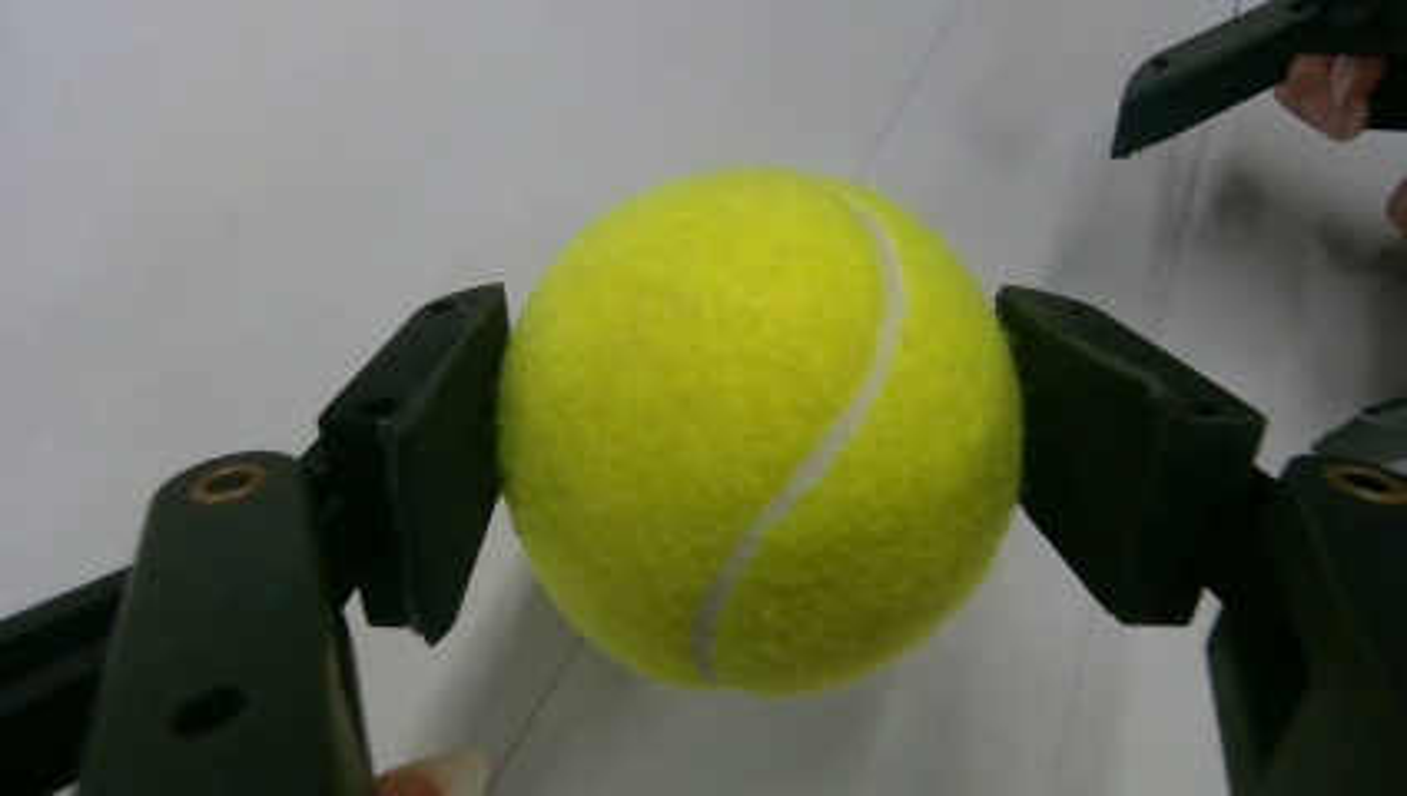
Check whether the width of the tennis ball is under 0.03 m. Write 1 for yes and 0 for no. 0
